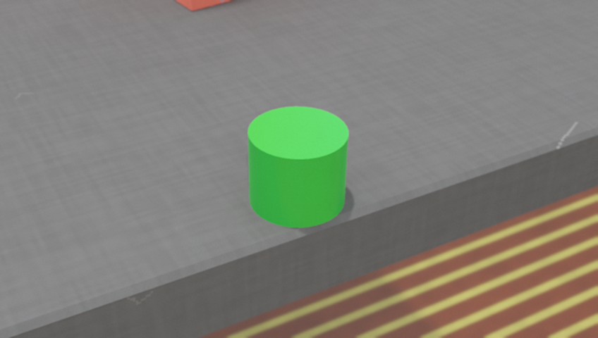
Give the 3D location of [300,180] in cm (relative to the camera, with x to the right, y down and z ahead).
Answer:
(0.0, 0.3, 24.7)

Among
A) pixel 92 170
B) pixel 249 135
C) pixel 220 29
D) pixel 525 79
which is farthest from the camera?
pixel 220 29

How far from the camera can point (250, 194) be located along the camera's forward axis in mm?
264

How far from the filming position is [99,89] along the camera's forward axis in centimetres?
32.9

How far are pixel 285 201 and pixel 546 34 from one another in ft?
0.614

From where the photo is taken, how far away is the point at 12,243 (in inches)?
9.78

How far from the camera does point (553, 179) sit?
310 millimetres

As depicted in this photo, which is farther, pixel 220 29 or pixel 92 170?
pixel 220 29

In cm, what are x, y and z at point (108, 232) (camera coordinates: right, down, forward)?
(-5.8, 2.0, 25.4)

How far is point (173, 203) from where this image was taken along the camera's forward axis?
10.49 inches

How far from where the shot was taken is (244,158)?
0.289 meters

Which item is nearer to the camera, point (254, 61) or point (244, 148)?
point (244, 148)

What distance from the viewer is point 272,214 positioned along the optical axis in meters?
0.257

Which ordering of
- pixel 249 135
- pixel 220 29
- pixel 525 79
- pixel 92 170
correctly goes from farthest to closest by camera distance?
pixel 220 29 > pixel 525 79 > pixel 92 170 > pixel 249 135

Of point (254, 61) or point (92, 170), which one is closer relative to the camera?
point (92, 170)

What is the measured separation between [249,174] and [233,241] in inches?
0.89

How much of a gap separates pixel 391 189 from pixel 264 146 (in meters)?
0.051

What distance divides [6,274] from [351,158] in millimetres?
120

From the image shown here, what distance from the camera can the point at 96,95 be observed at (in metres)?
0.325

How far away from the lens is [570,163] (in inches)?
12.20

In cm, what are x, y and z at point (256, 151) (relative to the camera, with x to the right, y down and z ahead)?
(-1.3, -0.5, 24.9)

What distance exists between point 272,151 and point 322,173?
1.6 centimetres
